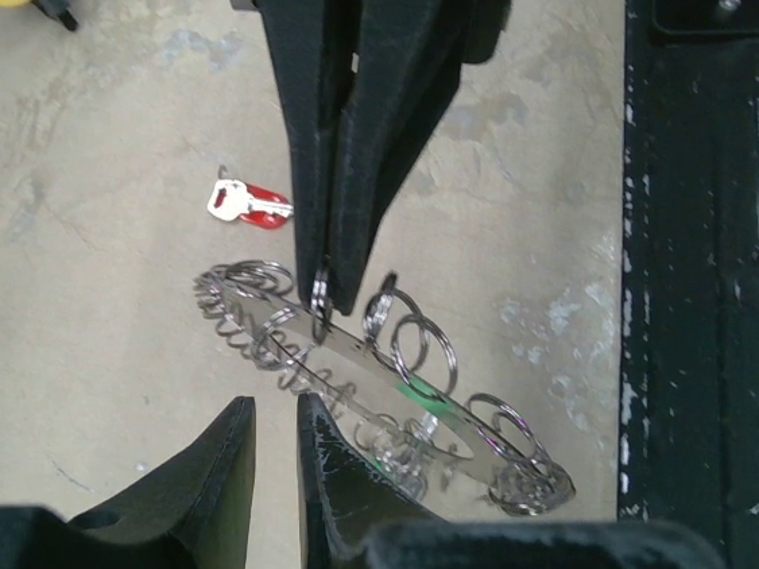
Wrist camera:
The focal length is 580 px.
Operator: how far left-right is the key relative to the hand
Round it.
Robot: 4 cm to the left
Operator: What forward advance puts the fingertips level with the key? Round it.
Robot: 20 cm
